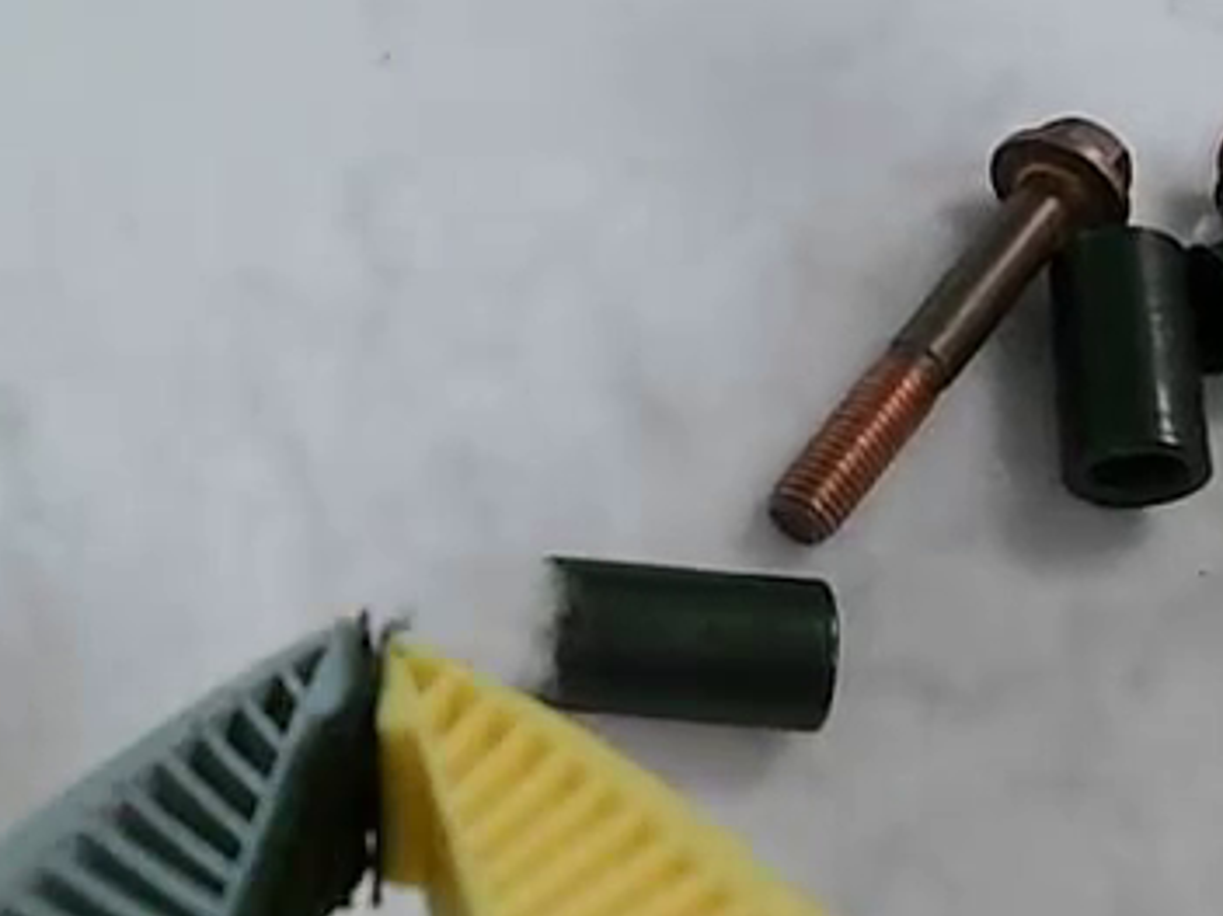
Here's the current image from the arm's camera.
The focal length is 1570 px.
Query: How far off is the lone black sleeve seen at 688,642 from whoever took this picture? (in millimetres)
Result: 177 millimetres
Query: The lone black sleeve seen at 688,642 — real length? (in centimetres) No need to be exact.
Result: 3 centimetres
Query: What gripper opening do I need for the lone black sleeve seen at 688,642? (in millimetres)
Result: 17 millimetres
